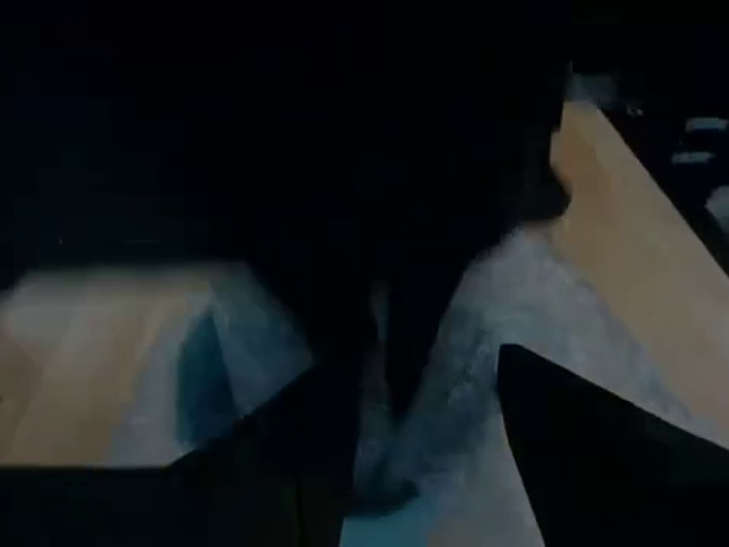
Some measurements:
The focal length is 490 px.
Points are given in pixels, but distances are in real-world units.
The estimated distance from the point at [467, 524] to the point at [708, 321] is 0.169 m.
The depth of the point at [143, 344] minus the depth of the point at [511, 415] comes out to 0.148 m.
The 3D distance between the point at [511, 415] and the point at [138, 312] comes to 0.216 m.
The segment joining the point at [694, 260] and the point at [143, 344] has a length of 0.304 m.
